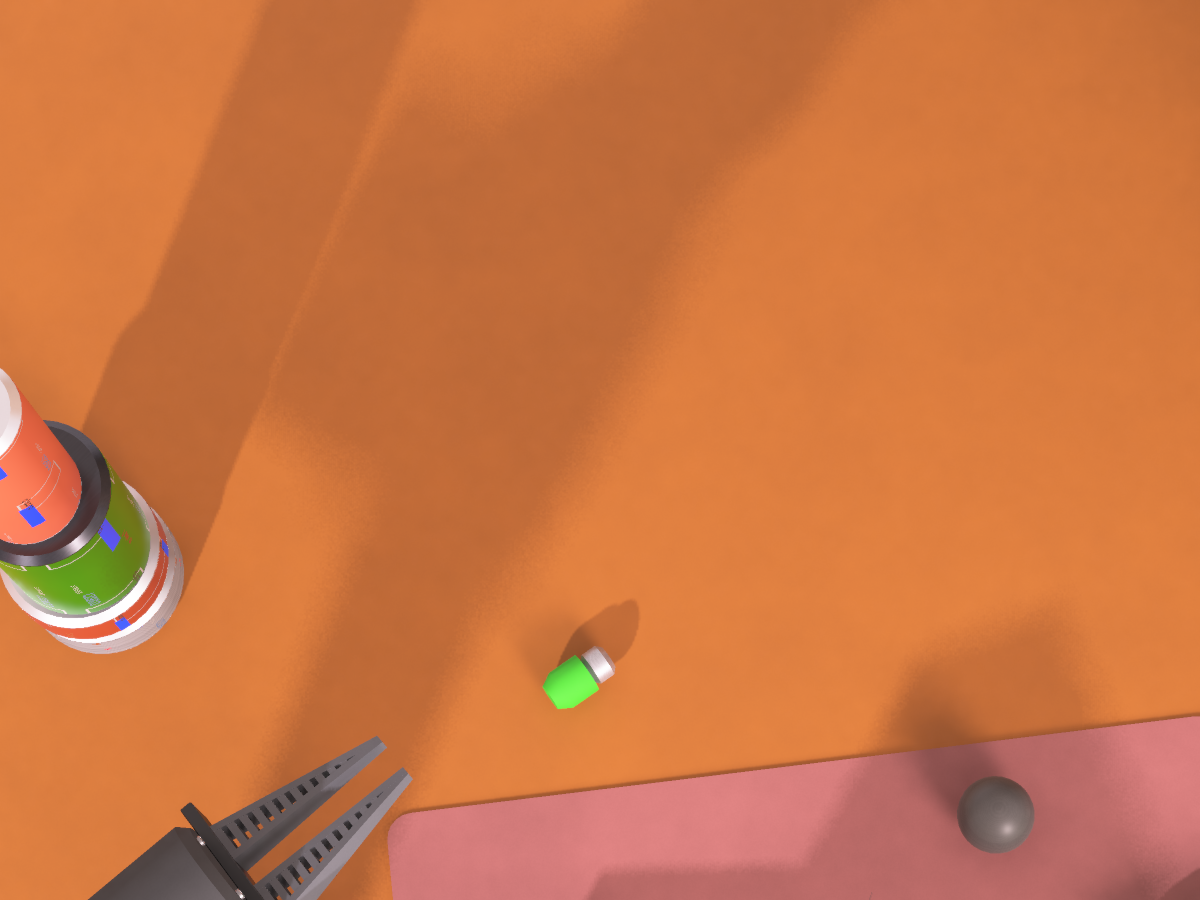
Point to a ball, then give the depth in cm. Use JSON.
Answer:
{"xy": [995, 814], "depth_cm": 150.9}

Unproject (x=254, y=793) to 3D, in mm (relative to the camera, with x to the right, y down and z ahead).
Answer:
(-183, 182, 1570)

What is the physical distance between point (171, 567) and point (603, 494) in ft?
0.774

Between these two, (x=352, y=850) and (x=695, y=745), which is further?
(x=695, y=745)

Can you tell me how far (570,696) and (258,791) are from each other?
0.571ft

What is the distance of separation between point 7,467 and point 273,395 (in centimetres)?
32.8

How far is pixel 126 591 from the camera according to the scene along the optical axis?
152.3 centimetres

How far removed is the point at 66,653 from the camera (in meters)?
1.596

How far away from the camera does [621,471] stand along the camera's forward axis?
5.289ft

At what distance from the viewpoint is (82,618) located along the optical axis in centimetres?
152.9

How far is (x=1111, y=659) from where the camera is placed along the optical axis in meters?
1.571

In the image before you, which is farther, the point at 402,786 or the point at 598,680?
the point at 598,680

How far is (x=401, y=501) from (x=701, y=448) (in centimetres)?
16.6

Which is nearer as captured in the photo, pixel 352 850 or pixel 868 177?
pixel 352 850

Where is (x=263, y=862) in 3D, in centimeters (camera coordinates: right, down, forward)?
(-17.7, 21.8, 155.9)

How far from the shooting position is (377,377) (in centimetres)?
163.3

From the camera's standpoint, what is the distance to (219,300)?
1.650 m

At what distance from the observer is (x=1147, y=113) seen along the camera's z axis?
1658mm
